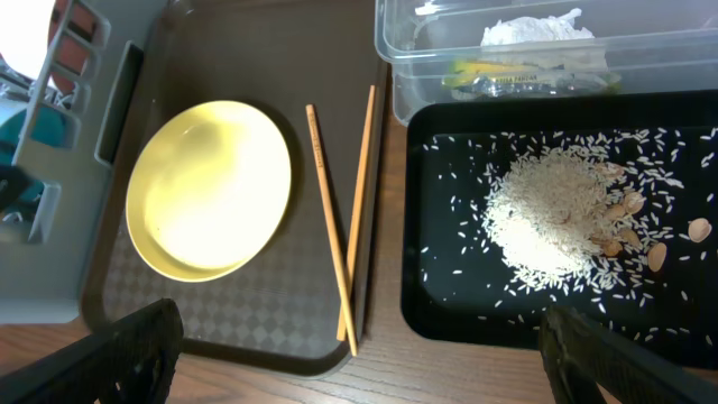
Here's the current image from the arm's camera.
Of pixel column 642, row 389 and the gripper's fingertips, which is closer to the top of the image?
the gripper's fingertips
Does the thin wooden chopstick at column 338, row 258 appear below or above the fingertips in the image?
above
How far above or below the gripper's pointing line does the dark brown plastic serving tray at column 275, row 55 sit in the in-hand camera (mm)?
50 up
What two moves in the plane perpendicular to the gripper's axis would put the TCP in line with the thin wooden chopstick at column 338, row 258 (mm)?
17 to the left, 110 down
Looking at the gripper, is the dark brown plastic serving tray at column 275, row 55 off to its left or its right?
left
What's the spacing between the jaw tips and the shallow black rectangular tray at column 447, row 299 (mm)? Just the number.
221
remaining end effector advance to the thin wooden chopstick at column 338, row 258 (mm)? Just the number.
201
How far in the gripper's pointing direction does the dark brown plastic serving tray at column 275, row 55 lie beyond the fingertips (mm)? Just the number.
362
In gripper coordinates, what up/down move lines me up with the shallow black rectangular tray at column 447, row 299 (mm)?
126 down
